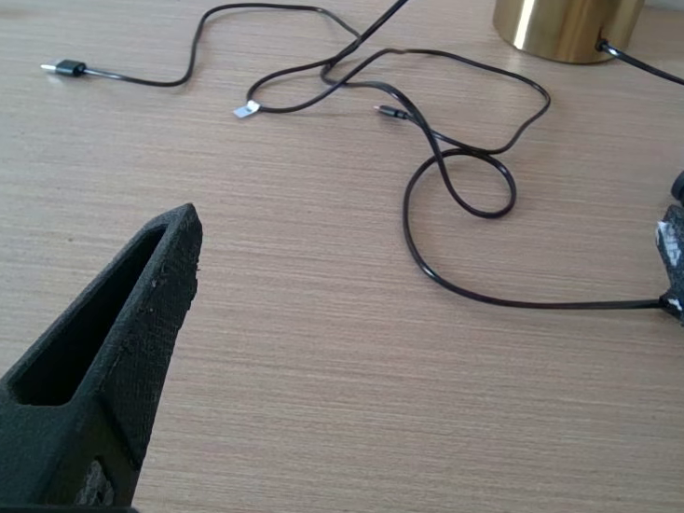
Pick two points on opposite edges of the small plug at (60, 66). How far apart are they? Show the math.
Actual size ≈ 3.6 cm
Opposite edges: (41, 65), (86, 69)
Size in the image = sqrt((86 - 41)^2 + (69 - 65)^2) = 45 px
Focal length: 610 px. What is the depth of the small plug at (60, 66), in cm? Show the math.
Depth = focal length * actual size / size in the image = 610 * 3.6 / 45 = 48.8 cm
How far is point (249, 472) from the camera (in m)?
0.271
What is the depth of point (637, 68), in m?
0.509
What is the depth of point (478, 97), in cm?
46.9
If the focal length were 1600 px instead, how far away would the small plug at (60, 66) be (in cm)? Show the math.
Depth = focal length * actual size / size in the image = 1600 * 3.6 / 45 = 128.0 cm
